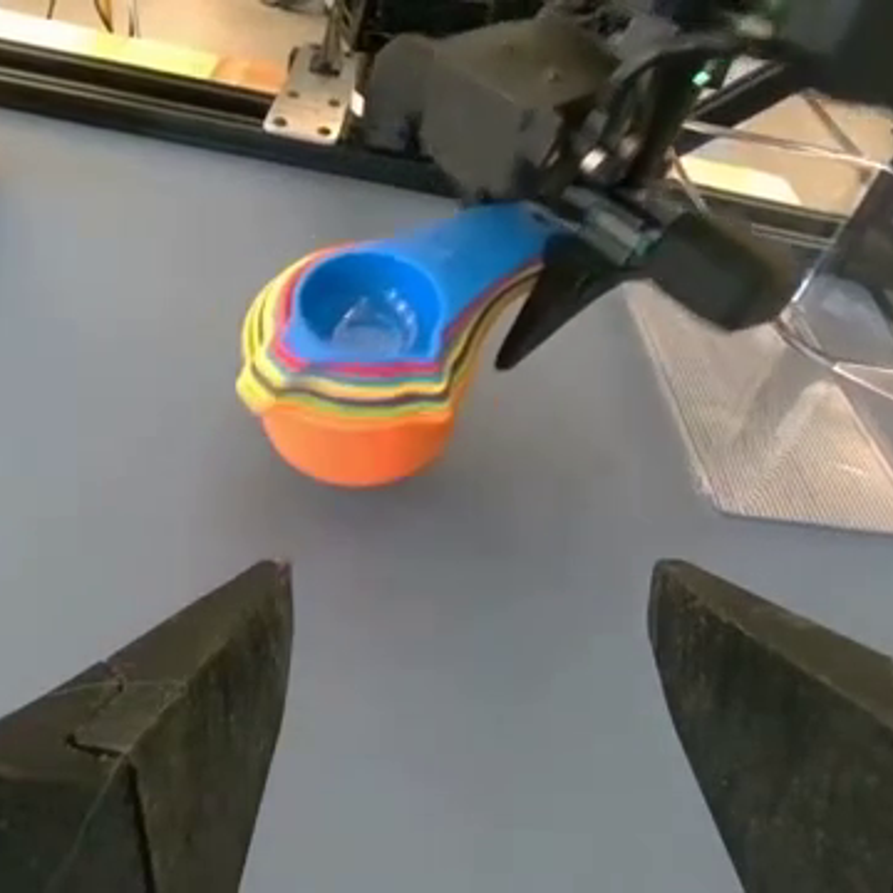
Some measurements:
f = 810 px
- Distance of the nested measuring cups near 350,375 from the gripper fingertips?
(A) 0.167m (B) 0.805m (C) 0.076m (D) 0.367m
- A
